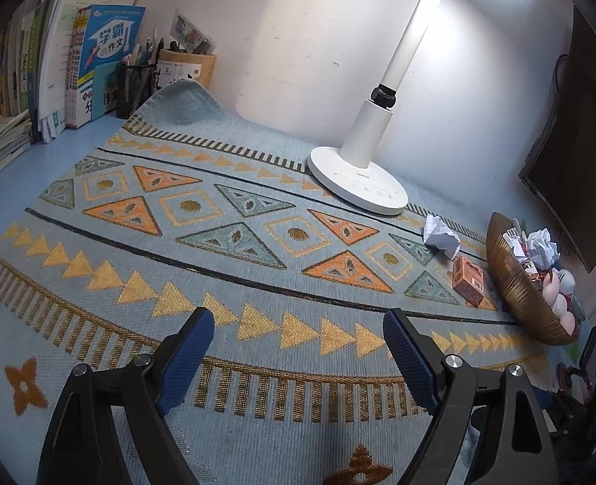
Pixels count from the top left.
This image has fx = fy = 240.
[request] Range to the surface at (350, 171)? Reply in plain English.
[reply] Maybe 32.5 cm.
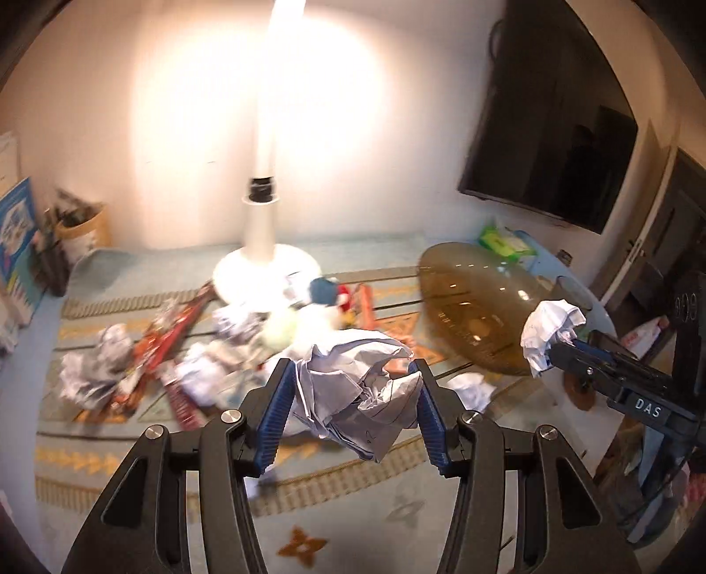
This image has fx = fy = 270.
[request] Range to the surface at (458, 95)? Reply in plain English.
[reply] Maybe 37.8 cm.
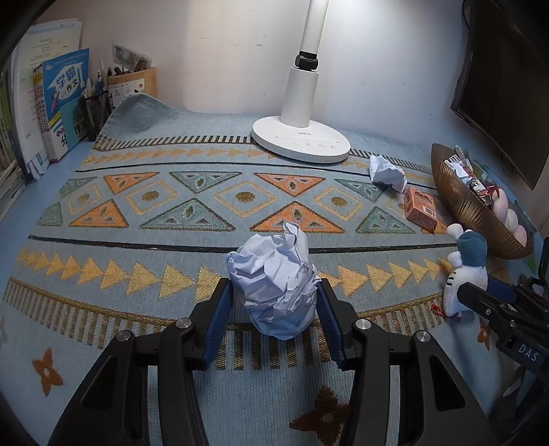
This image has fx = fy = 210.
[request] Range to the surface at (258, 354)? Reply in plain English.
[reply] Maybe 10.9 cm.
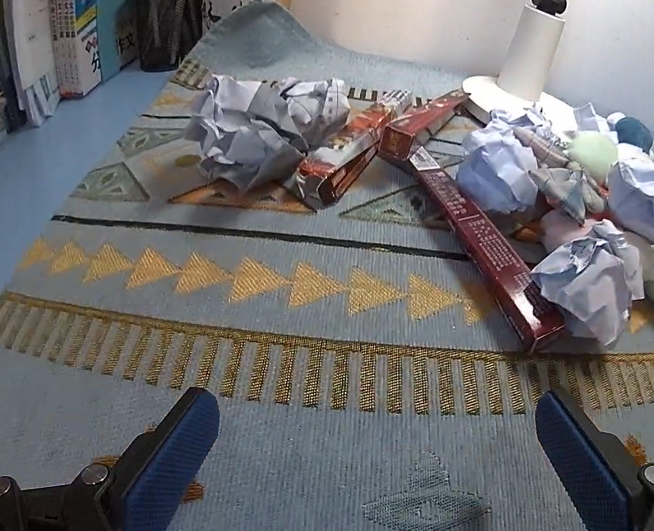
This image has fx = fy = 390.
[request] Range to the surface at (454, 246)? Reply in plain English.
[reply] Maybe 20.3 cm.
